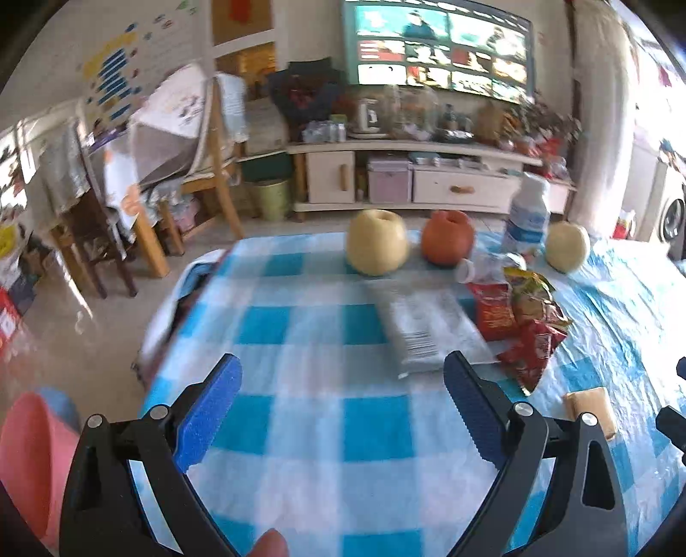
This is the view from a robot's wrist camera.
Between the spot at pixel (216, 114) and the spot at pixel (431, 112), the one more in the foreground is the spot at pixel (216, 114).
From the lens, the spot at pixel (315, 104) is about 110.7 cm away.
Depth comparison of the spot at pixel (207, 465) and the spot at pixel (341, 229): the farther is the spot at pixel (341, 229).
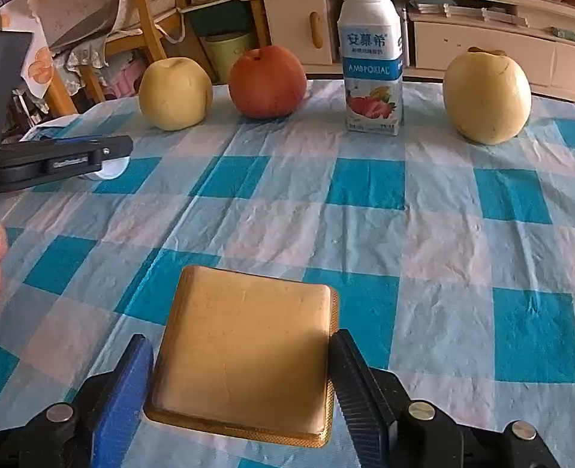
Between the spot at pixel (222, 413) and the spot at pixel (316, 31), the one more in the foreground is the spot at pixel (222, 413).
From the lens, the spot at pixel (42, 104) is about 119.5 cm away.
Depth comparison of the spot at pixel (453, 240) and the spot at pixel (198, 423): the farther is the spot at pixel (453, 240).
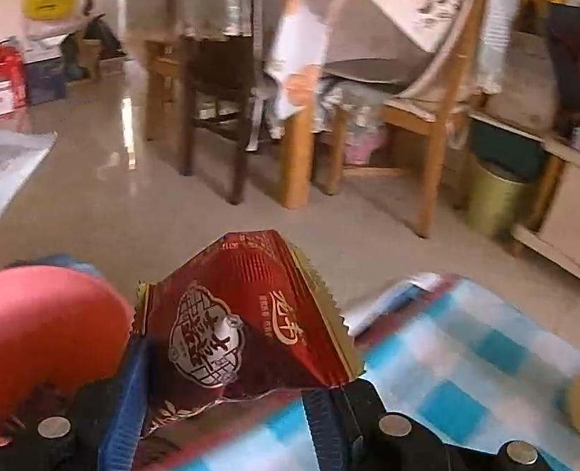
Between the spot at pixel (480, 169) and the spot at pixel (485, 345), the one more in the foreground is the spot at pixel (485, 345).
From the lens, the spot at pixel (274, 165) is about 186.3 cm away.
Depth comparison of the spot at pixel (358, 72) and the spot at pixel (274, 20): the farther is the spot at pixel (358, 72).
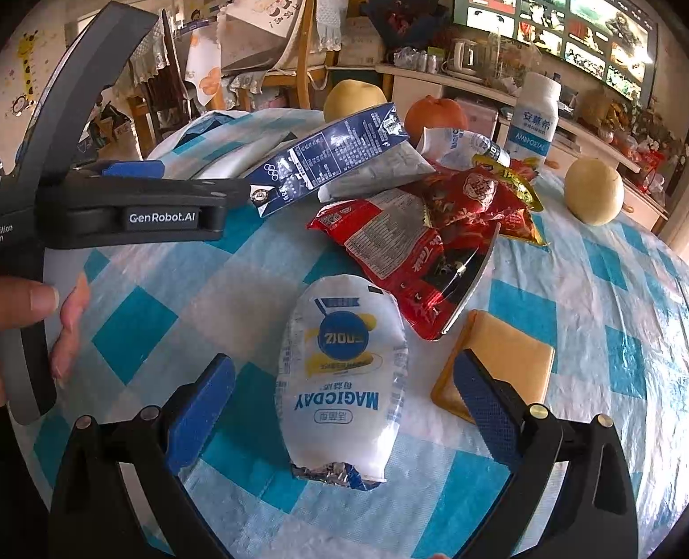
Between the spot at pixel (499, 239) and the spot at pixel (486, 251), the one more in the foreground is the spot at pixel (486, 251).
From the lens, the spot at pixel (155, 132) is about 117.4 cm away.
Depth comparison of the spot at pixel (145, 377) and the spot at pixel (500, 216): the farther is the spot at pixel (500, 216).
